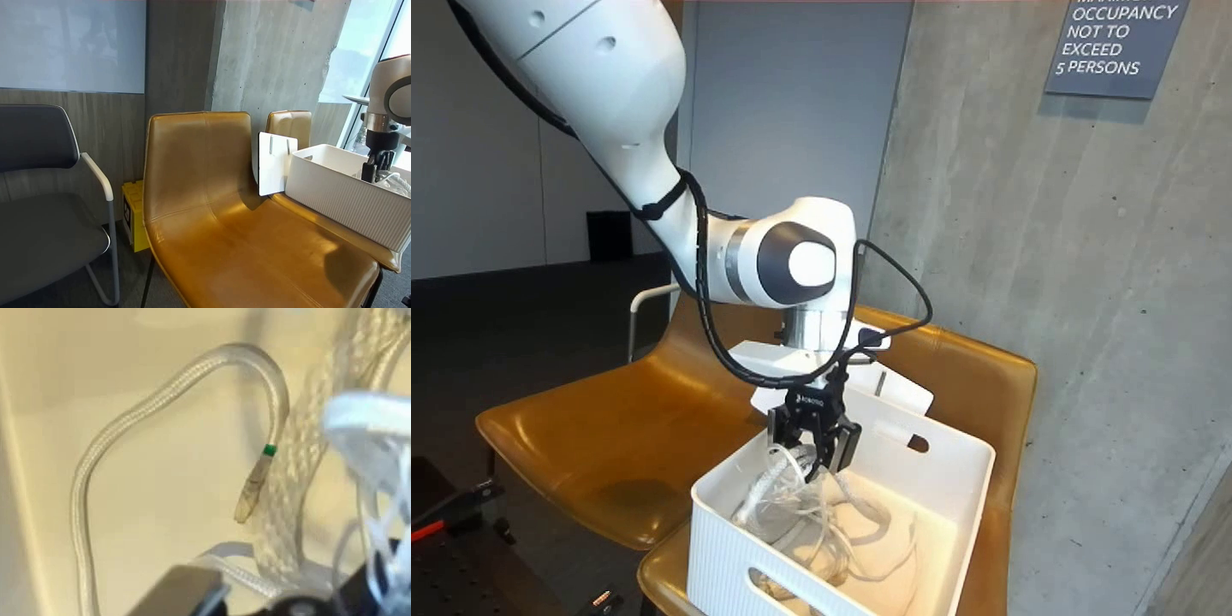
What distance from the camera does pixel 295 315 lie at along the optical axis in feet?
1.011

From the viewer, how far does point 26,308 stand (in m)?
0.352

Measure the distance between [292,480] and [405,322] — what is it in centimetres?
8.0

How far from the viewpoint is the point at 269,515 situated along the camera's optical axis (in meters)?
0.321

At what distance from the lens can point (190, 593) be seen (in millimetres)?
132

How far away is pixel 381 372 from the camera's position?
0.297m

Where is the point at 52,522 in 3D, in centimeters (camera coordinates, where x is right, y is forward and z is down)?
(-7.3, 36.3, 3.0)

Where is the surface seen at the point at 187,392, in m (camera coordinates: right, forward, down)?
(-0.007, 0.330, -0.031)

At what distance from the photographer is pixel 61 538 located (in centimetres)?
36.2

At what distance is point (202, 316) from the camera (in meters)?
0.323

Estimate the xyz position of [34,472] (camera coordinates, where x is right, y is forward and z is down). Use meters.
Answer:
(-0.081, 0.362, 0.005)

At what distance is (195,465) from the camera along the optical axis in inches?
13.10

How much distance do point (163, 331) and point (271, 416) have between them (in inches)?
2.40

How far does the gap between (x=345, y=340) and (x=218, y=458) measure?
76mm

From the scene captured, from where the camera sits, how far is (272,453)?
1.045ft

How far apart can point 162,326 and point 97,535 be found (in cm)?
10.3

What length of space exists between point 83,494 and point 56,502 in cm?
1.5

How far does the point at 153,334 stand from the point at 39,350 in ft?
0.188
